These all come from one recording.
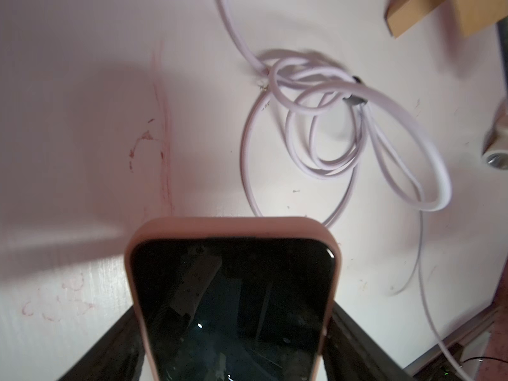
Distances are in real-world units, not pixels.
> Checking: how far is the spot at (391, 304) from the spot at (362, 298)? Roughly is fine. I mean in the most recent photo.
7 centimetres
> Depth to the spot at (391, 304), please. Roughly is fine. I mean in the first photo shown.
29 centimetres
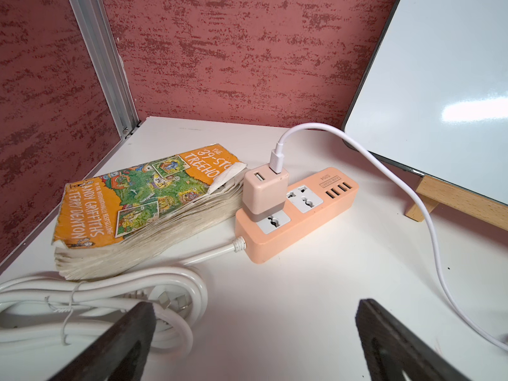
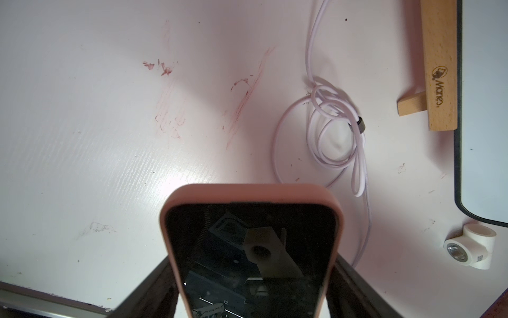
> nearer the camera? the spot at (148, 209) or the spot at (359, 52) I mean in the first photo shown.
the spot at (148, 209)
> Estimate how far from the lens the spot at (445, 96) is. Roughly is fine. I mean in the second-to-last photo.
24 centimetres
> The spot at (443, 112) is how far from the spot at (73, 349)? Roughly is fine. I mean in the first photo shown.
37 centimetres
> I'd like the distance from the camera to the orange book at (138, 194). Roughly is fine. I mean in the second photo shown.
24 centimetres
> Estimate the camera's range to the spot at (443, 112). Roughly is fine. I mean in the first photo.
25 centimetres
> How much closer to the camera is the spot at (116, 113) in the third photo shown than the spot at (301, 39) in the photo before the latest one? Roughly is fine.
18 centimetres
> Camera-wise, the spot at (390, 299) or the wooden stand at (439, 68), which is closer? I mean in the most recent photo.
the wooden stand at (439, 68)
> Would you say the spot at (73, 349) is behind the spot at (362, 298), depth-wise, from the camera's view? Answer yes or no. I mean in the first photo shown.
no
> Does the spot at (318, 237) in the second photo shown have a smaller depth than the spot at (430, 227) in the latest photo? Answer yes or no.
yes
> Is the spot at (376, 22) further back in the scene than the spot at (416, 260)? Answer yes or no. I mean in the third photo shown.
no
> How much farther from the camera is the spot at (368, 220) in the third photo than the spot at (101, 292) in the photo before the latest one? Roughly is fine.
11 centimetres
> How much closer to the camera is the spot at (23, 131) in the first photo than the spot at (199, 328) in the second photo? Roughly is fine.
10 centimetres
